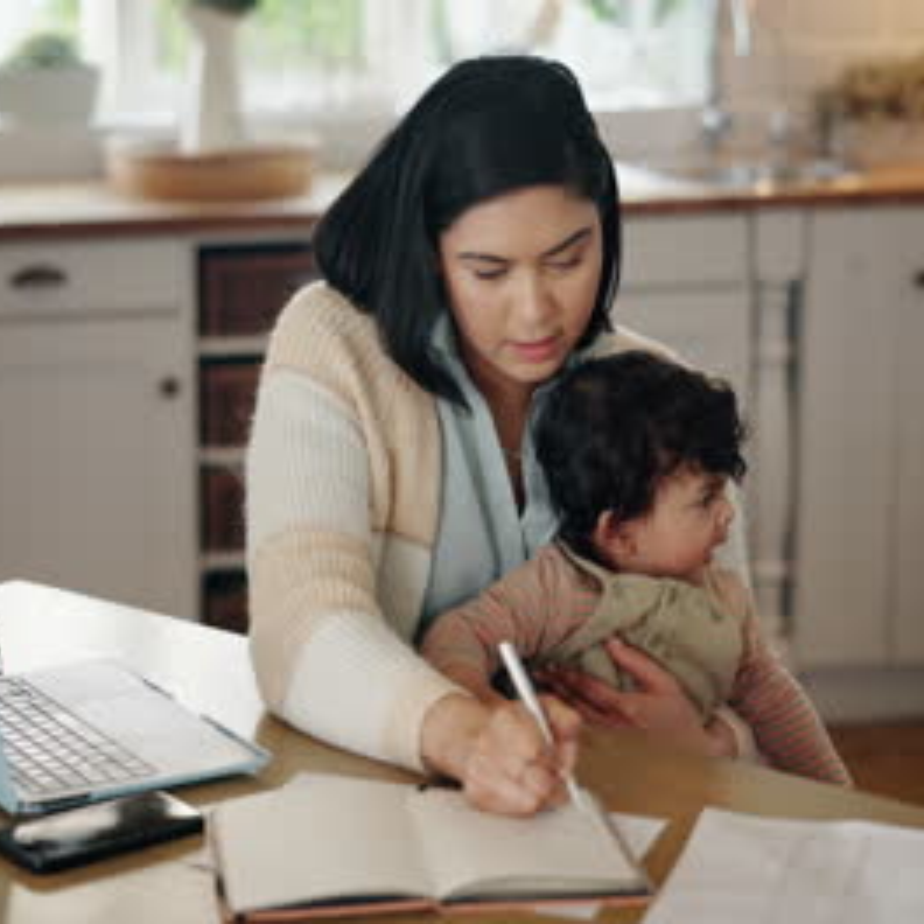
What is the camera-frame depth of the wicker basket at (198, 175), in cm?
416.4
